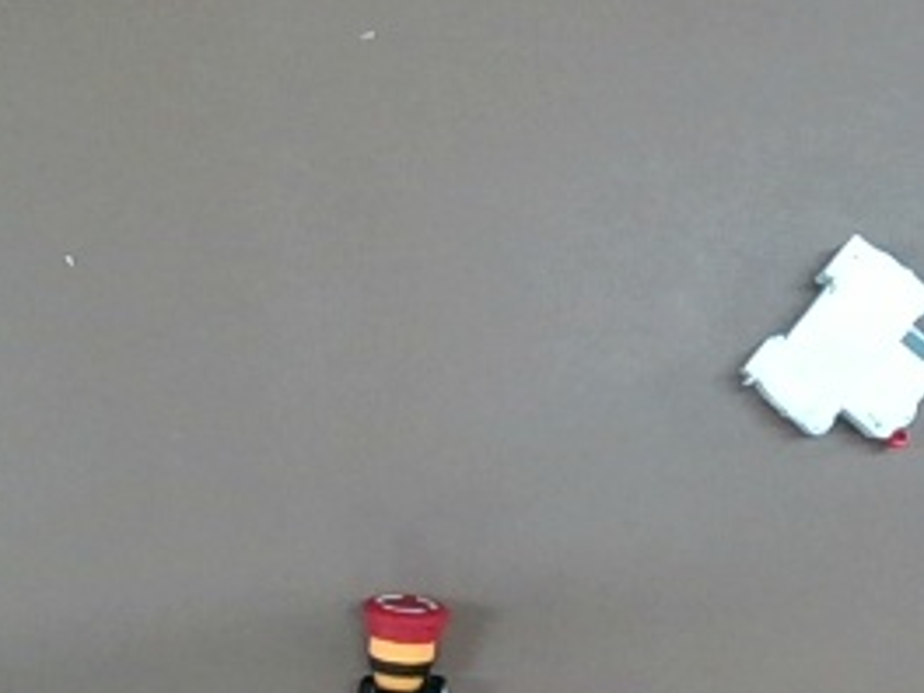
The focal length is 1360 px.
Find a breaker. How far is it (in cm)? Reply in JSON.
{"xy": [845, 348], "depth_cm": 57.0}
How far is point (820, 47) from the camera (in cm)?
59.3
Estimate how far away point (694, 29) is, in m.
0.59
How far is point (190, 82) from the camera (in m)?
0.60
